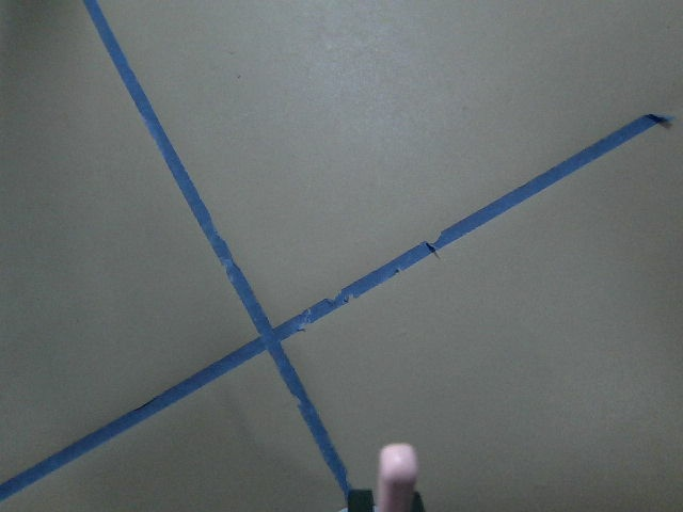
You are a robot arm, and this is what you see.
So how far is the spot at (133, 351) from the spot at (175, 200), in cm? Leave out the unit.
11.0

So how far is the spot at (466, 202) from the spot at (160, 445), in cm? Leave out the unit.
26.4

So how far is the spot at (127, 340) from the spot at (556, 355), in cm? Leave out the unit.
28.8

How far off is the spot at (556, 355) from whoever took this picture, in cm? Leave out the unit.
31.9

How far is the spot at (127, 340) from me, looking through this camera, in cm? Leave out the unit.
34.2

